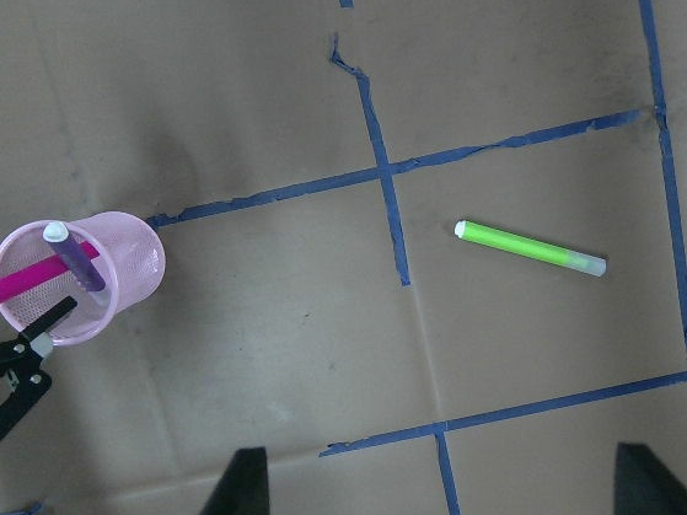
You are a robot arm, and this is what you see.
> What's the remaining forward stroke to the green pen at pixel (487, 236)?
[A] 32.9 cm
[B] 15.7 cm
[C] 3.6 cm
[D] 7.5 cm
A
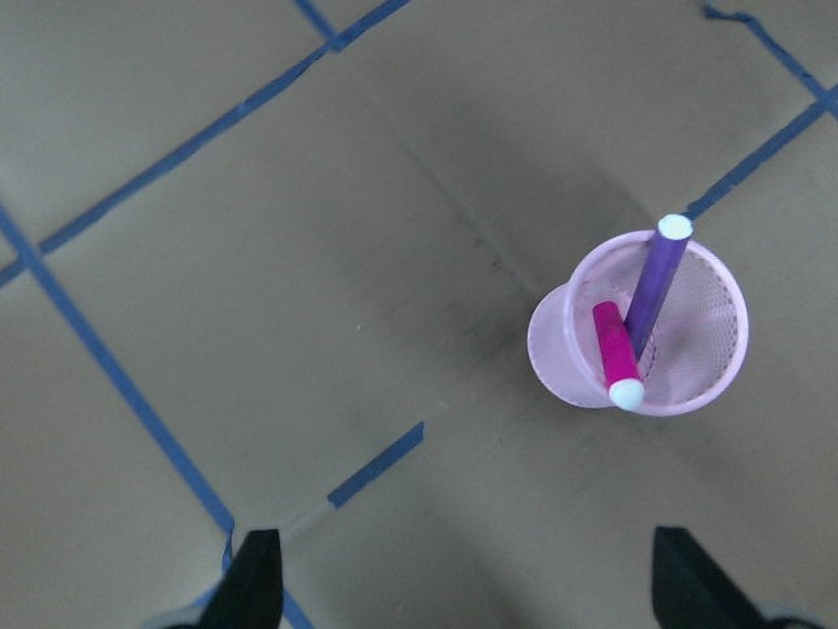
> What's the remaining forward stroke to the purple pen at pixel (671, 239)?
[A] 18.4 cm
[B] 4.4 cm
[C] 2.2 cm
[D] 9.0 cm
D
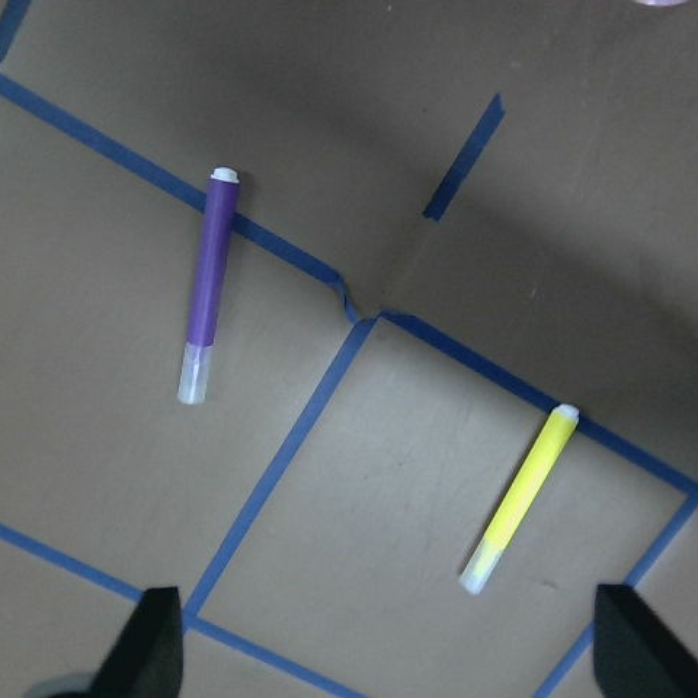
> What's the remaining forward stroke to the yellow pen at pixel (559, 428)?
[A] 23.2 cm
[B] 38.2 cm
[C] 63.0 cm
A
